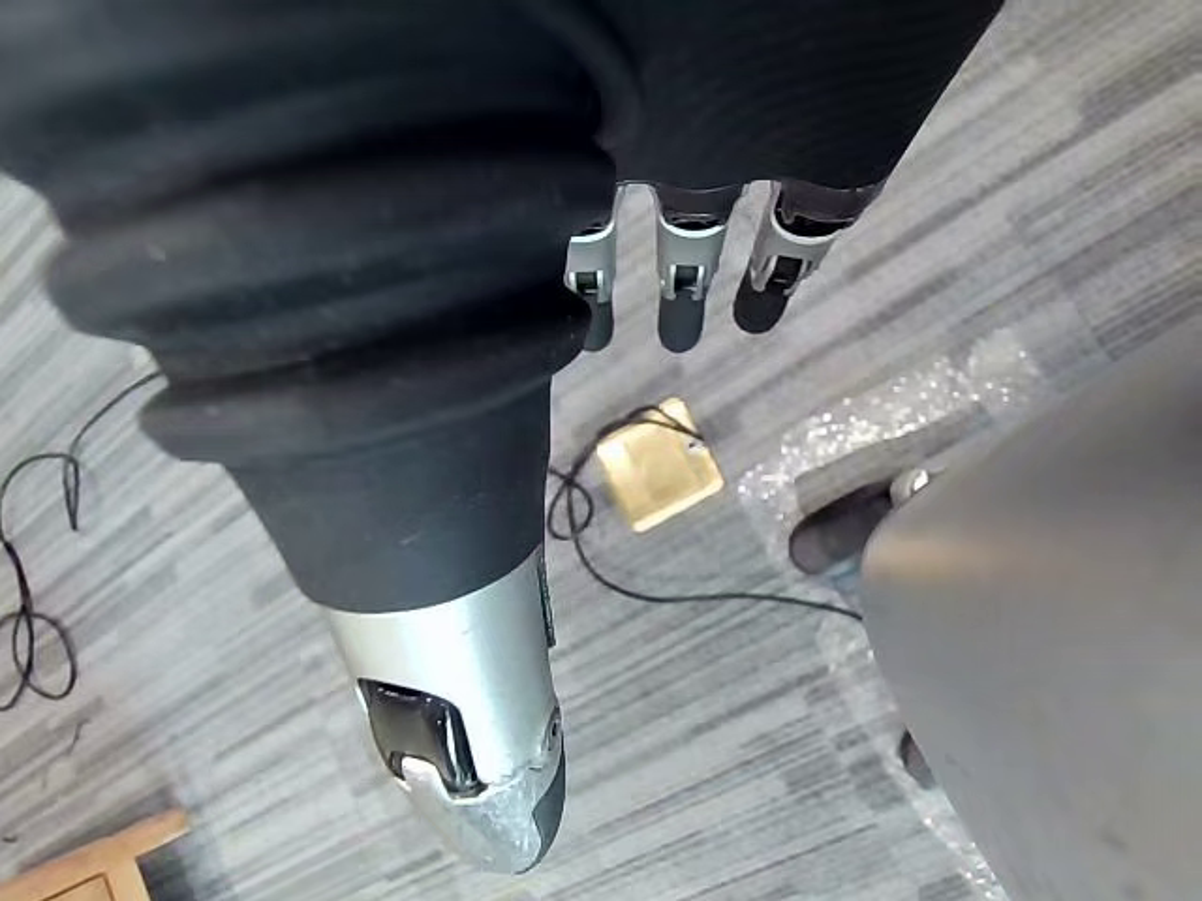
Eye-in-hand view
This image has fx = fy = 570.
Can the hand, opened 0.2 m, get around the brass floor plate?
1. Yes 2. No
1
